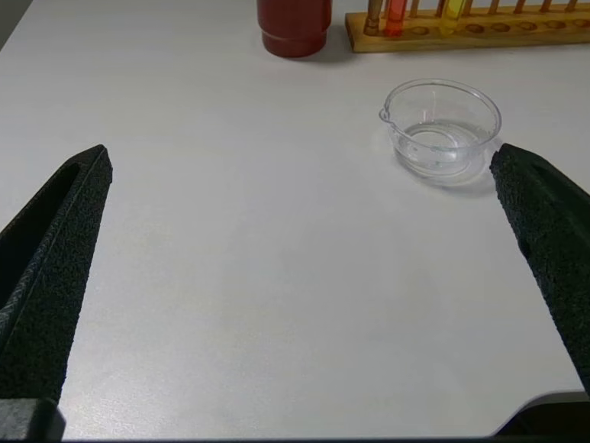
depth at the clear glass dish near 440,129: 41 cm.
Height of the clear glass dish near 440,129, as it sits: 2 cm.
